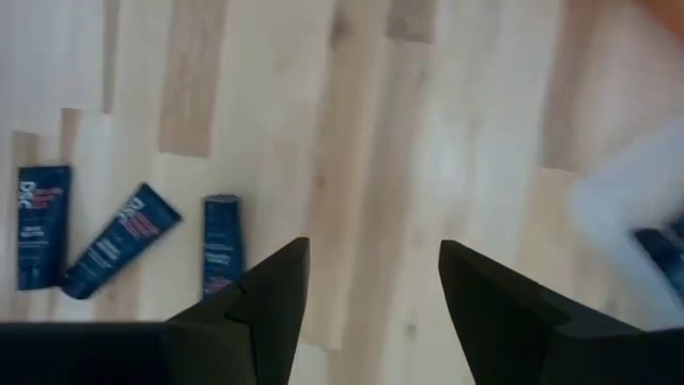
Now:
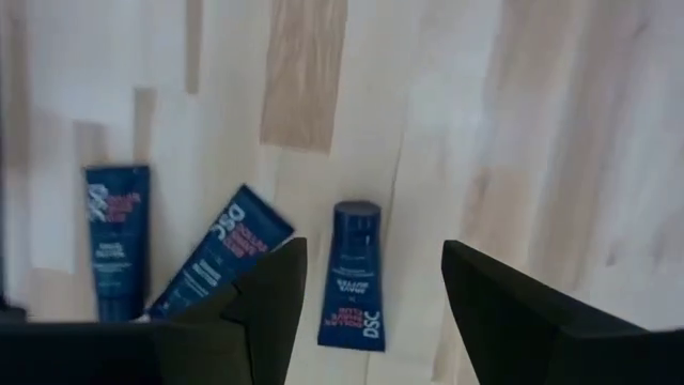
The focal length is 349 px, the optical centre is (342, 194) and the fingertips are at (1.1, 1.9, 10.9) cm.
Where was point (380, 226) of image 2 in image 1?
[240, 213]
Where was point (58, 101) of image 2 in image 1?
out of view
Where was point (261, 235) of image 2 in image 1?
[154, 221]
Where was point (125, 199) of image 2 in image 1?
[49, 191]
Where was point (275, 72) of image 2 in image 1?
[168, 99]
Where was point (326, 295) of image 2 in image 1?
[203, 267]
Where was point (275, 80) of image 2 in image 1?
[168, 106]
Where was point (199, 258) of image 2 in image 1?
[103, 237]
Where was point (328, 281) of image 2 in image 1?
[203, 255]
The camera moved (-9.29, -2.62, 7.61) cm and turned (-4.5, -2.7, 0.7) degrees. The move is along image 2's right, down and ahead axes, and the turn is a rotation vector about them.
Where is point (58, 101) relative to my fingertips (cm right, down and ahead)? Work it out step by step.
Same point in image 1: out of view, so can't triangulate
Depth by eye ≈ 23.7 cm
Right of the camera ≈ -19.5 cm
Down from the camera ≈ -6.4 cm
Offset = (right, down, depth) - fingertips = (-19.5, -6.4, 23.7) - (1.1, 1.9, 10.9) = (-20.6, -8.3, 12.8) cm
Is that point where the fingertips would close? no
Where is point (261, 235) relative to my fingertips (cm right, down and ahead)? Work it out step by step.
Same point in image 1: (154, 221)
Lens distortion: small
Without the rotation = (154, 221) rotated by (4.5, 2.7, -0.7) degrees = (175, 195)
Parallax in x = 175 - 261 = -86 px
Pixels from centre = 175 - 342 = -167 px
Depth = (focal length · move right - pixels from centre · move ahead) / parallax = (349 · (-9.29) - (-167) · 7.61) / (-86) = (-3242.21 - (-1270.87)) / (-86) = -1971.34 / (-86) = 22.9 cm
Right of the camera = (x - centre x) · depth / focal length = (261 - 342) · 22.9 / 349 = -5.3 cm
Down from the camera = (y - centre y) · depth / focal length = (235 - 194) · 22.9 / 349 = 2.7 cm
Offset = (right, down, depth) - fingertips = (-5.3, 2.7, 22.9) - (1.1, 1.9, 10.9) = (-6.4, 0.8, 12.0) cm
Is that point where the fingertips would close? no
